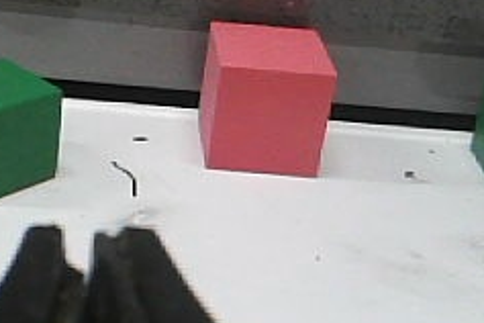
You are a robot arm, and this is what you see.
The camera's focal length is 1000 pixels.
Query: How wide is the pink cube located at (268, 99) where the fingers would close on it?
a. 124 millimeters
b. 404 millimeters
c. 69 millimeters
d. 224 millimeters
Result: c
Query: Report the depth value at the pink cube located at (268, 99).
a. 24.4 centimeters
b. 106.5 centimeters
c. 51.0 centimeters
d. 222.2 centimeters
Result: c
